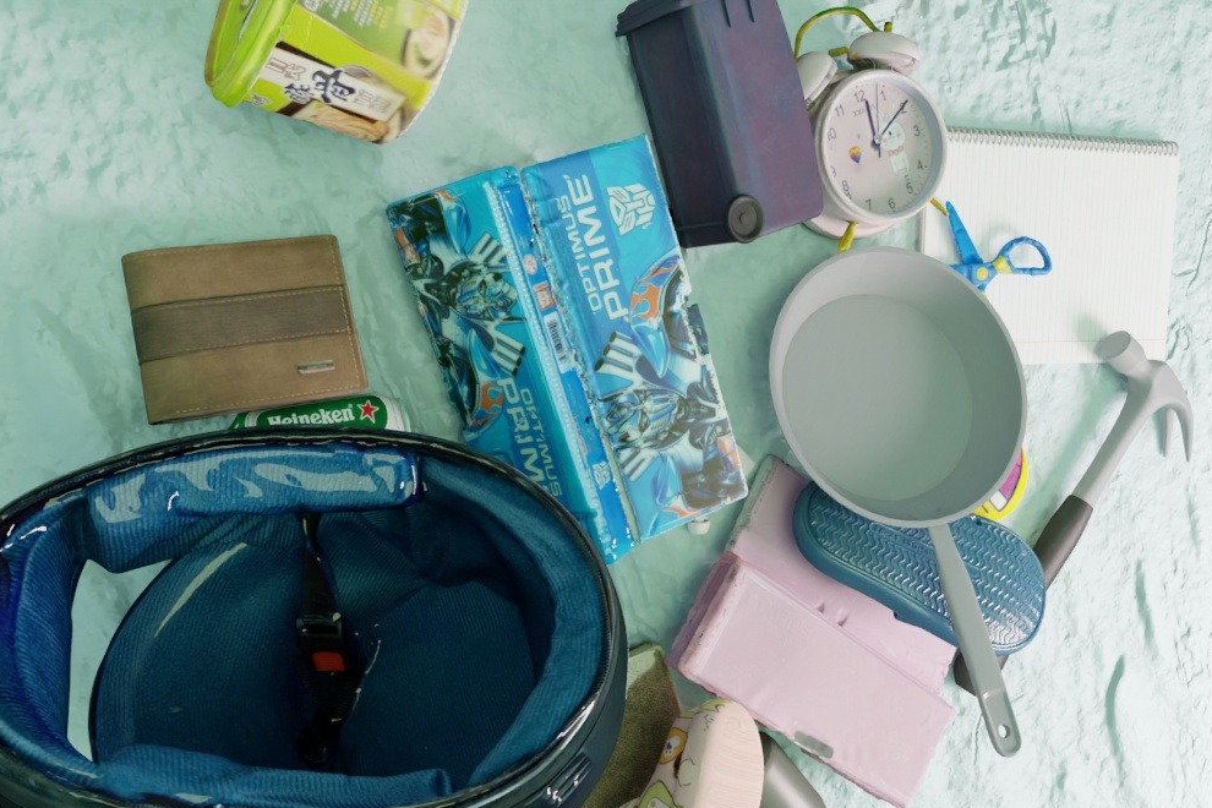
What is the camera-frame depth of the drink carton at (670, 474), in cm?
76.6
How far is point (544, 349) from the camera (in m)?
0.65
